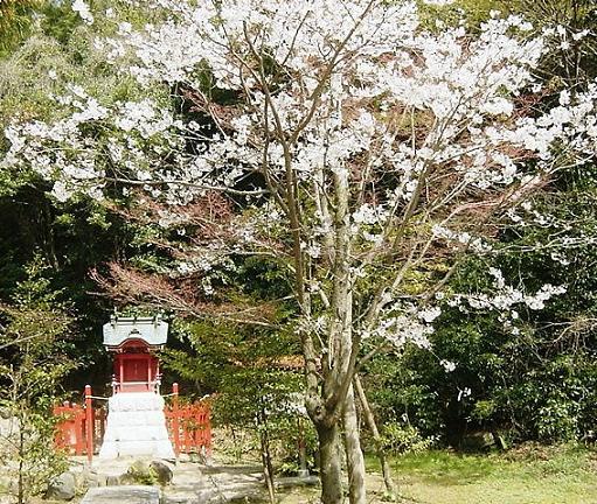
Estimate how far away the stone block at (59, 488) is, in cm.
695.7
